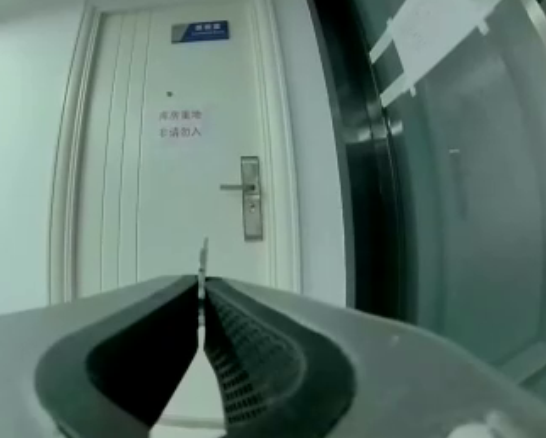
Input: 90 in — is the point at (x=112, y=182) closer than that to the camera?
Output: Yep
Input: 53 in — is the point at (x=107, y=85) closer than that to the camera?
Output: Yep
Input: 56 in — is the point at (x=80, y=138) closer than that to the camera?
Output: Yep
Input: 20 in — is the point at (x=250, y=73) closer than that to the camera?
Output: Nope
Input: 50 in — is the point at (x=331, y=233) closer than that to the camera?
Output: Yep
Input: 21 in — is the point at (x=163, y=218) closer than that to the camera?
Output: Nope
